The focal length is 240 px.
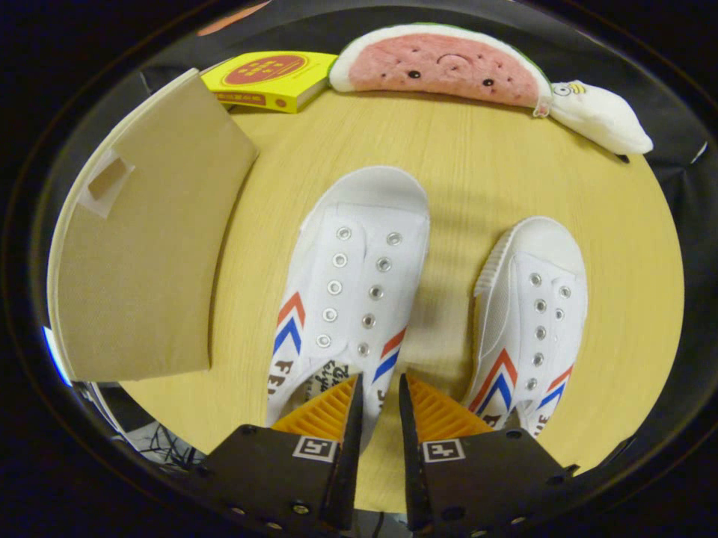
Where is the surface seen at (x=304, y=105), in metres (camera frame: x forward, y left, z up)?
(0.245, 0.085, 0.252)

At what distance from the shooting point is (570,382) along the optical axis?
4.55 inches

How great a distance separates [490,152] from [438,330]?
20.7 cm

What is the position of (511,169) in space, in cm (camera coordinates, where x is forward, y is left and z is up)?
(18.2, -14.4, 11.5)

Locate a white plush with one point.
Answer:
(600, 116)

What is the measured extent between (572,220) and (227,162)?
0.331 m

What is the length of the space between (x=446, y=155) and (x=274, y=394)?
26.2cm

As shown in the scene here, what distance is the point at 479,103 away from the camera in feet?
0.713

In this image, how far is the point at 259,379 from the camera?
16.0cm

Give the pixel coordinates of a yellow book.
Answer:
[268, 78]

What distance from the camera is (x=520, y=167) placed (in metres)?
0.182

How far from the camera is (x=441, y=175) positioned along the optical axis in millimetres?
188

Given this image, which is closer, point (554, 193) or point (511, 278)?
point (511, 278)

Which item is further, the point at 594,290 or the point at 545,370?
the point at 594,290

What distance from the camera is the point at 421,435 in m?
0.072

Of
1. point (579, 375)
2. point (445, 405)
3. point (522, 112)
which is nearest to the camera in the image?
point (445, 405)

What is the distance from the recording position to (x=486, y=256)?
16.2 cm

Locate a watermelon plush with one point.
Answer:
(442, 68)

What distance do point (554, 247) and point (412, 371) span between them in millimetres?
138

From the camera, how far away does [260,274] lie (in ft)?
0.594
